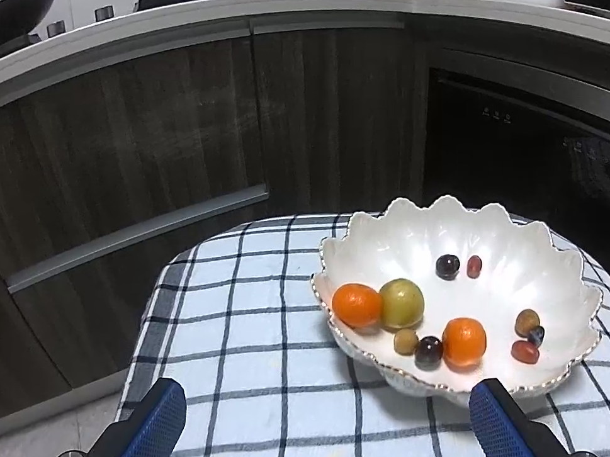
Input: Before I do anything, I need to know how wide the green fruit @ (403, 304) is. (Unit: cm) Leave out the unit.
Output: 4.1
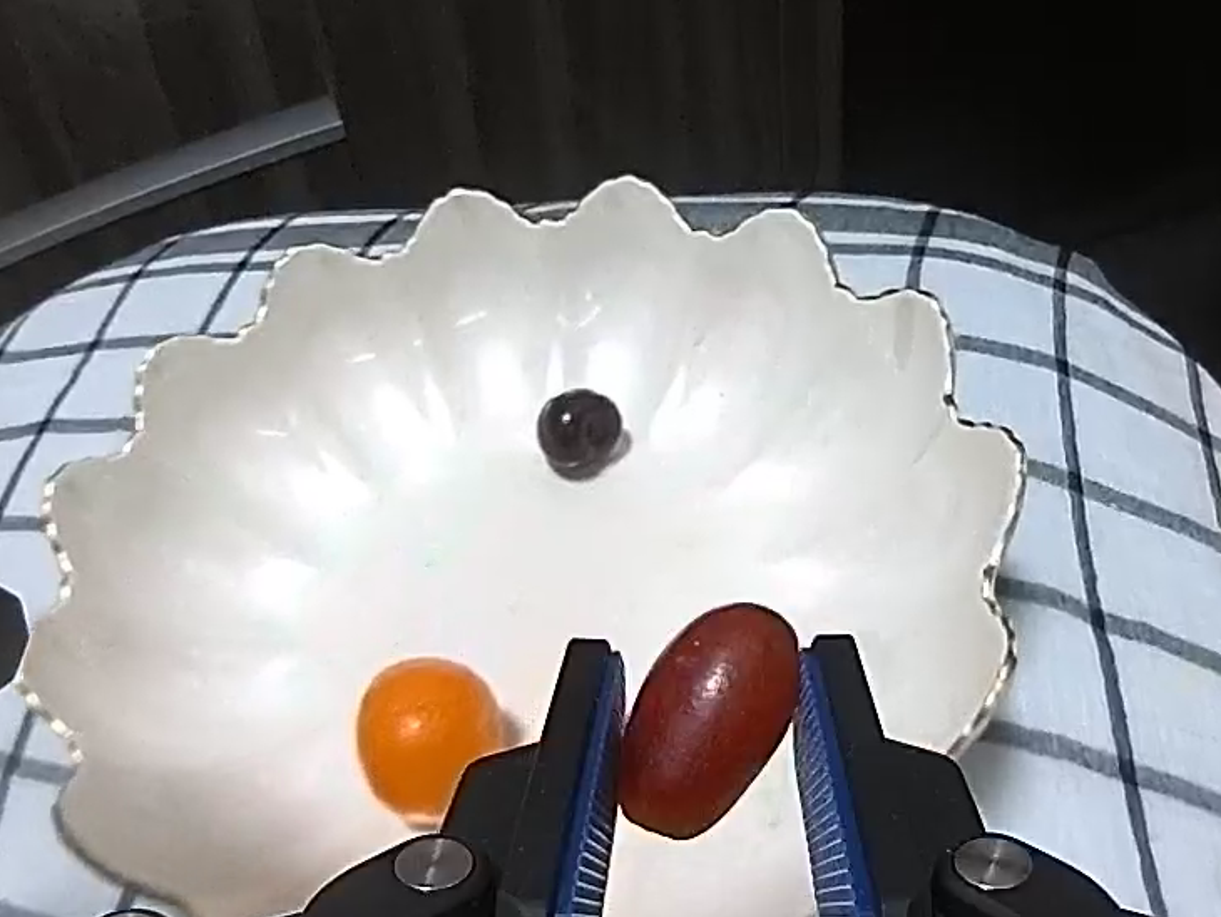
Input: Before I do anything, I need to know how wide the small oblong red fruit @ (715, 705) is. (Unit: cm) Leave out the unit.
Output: 1.7
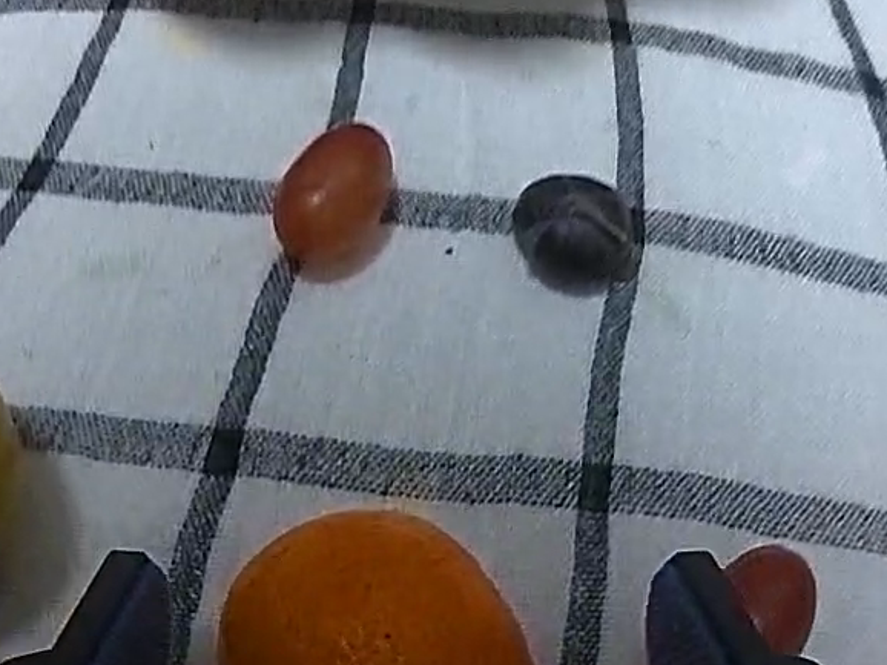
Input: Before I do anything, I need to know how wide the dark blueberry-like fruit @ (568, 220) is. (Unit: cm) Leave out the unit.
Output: 2.2
